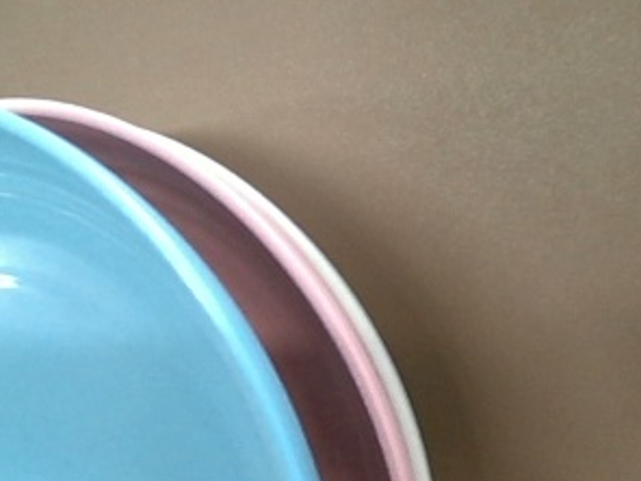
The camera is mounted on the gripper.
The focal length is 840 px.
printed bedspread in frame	no
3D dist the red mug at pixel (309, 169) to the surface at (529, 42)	no red mug visible
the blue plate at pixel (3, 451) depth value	194 mm
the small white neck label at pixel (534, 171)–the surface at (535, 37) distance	no small white neck label visible
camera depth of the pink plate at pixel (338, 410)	185 mm
